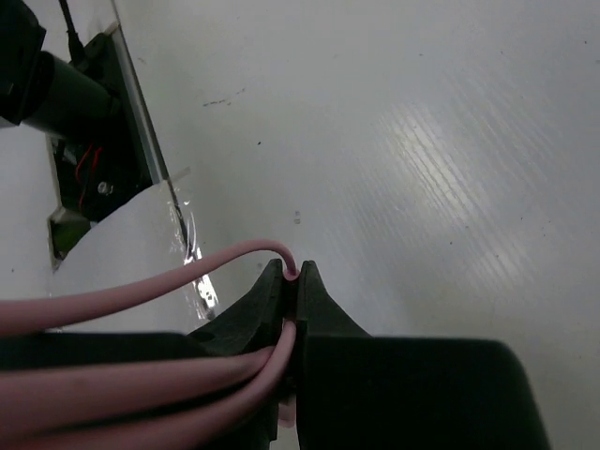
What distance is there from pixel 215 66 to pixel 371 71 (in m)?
0.140

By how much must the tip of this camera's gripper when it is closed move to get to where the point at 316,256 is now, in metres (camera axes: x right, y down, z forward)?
(0.011, 0.002, 0.077)

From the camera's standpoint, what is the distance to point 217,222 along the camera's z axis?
0.872ft

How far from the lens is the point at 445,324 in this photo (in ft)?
0.610

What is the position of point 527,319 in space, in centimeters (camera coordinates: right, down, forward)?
(10.3, 4.6, 17.1)

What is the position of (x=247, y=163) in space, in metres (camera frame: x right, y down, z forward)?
(-0.044, -0.042, 0.266)

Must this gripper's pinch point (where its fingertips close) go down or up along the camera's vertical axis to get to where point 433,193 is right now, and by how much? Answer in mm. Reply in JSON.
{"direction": "up", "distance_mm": 35}

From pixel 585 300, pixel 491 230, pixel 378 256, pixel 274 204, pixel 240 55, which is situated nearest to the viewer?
pixel 585 300

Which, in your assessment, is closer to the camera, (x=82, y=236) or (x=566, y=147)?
(x=566, y=147)

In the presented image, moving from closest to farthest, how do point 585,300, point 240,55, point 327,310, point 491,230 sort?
1. point 327,310
2. point 585,300
3. point 491,230
4. point 240,55

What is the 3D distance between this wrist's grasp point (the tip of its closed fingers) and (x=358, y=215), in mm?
83

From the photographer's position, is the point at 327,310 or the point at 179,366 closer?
the point at 179,366

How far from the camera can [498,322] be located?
0.176 m

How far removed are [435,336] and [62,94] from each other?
0.319 metres

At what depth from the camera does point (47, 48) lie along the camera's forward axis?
0.433m

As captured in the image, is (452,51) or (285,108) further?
(285,108)

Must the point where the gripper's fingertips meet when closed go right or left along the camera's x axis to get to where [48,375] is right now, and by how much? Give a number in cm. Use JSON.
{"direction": "left", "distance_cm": 1.6}

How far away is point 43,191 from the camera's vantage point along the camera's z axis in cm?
37.0

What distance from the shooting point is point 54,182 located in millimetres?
365

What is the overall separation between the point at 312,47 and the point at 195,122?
11.1 centimetres

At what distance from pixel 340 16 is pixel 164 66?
0.564 ft

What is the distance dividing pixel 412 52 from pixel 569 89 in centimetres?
8.9

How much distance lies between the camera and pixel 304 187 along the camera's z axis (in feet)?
0.790

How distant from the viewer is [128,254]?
288 millimetres

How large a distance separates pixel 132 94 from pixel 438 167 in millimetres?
287

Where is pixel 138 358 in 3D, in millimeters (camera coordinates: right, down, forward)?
(-15, 12, 32)

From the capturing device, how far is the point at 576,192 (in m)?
0.174
